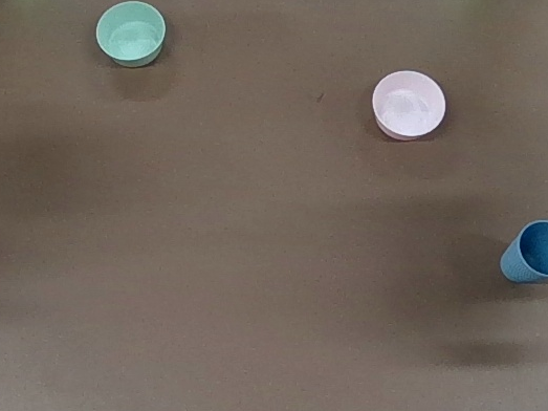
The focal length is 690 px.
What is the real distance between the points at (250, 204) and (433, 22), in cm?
48.0
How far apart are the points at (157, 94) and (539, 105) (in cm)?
65.9
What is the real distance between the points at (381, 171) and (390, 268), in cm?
16.6
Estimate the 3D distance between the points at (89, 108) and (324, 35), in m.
0.438
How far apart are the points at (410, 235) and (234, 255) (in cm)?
28.3
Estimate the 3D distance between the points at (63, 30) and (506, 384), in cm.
94.7
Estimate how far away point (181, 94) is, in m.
1.205
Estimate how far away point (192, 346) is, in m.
1.054
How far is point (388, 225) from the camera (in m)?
1.109
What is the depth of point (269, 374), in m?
1.034
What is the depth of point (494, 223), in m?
1.112
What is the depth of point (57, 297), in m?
1.087
